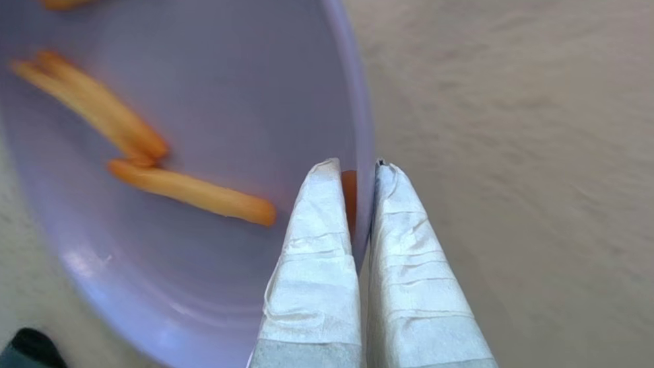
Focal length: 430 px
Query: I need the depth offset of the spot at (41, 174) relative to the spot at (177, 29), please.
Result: Around 1.1 in deeper.
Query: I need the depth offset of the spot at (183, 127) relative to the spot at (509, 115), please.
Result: Around 1.2 in deeper.
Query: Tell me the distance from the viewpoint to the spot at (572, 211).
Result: Around 6.3 in.
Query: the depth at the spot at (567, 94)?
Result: Its depth is about 6.0 in.
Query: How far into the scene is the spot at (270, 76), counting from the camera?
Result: The spot at (270, 76) sits about 6.5 in away.
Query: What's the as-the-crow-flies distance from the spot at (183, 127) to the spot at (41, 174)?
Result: It comes to 3.3 in.
